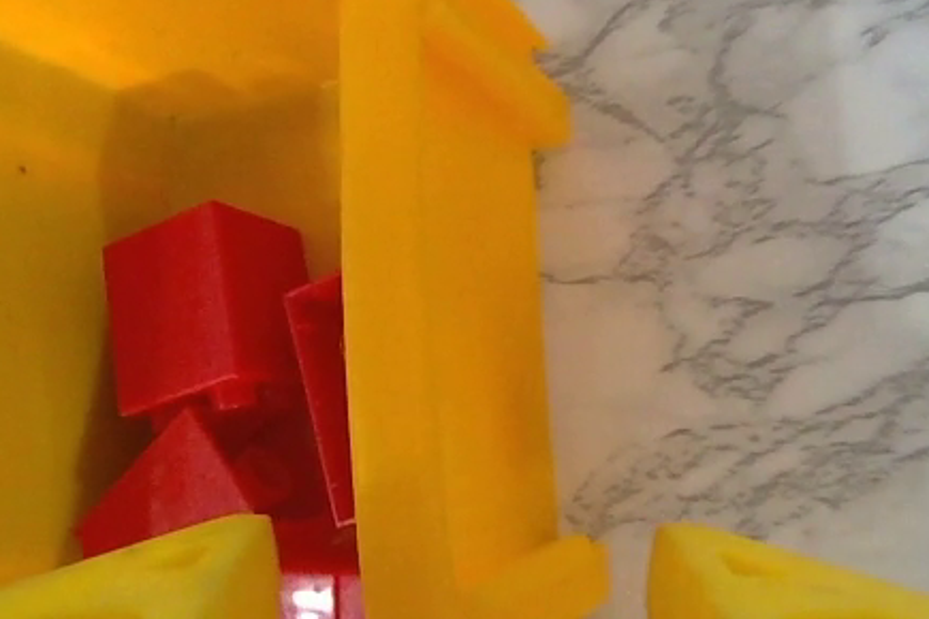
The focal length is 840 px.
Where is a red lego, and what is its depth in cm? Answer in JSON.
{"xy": [199, 280], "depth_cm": 17.2}
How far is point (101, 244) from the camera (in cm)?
19.7
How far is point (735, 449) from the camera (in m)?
0.15
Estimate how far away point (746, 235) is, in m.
0.16
